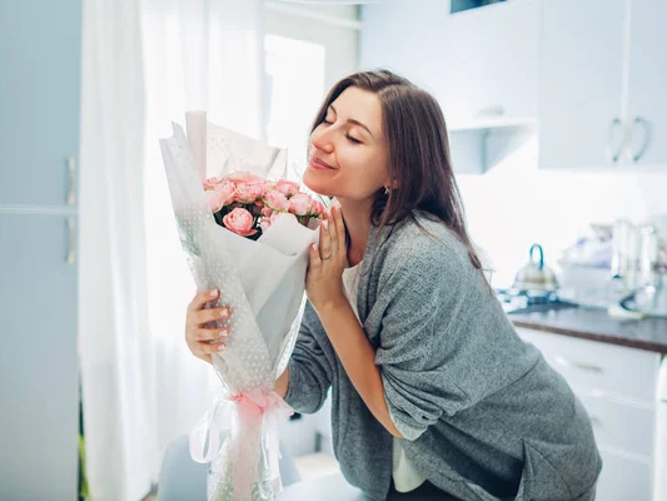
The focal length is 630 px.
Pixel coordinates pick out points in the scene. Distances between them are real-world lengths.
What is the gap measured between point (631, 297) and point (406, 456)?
186 centimetres

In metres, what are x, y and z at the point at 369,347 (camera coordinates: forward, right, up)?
(1.13, 0.07, -0.17)

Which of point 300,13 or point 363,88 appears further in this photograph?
point 300,13

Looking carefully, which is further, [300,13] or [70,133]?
[300,13]

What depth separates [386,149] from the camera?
3.81 ft

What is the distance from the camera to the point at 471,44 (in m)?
2.96

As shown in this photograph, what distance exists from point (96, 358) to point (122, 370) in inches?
4.5

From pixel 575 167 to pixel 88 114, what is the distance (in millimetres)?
1991

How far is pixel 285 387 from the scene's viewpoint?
47.7 inches

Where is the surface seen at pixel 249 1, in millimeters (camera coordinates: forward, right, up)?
(2962, -394, 1167)

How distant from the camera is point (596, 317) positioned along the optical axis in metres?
2.60

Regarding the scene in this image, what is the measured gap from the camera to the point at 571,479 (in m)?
1.30

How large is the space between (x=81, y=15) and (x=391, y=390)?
1.80 meters

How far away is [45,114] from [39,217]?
34 cm

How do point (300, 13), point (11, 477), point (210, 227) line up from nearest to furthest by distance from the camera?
point (210, 227), point (11, 477), point (300, 13)

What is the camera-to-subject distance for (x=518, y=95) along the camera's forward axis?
2.76 meters

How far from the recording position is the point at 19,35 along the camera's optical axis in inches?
81.1

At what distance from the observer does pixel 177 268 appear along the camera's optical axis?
9.44 ft

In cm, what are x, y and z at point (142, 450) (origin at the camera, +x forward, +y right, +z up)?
(286, -87, -90)

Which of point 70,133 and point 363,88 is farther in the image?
point 70,133

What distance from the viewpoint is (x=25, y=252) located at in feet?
6.95

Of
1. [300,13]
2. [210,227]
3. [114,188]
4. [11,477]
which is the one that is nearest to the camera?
[210,227]

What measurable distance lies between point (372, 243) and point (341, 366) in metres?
0.26
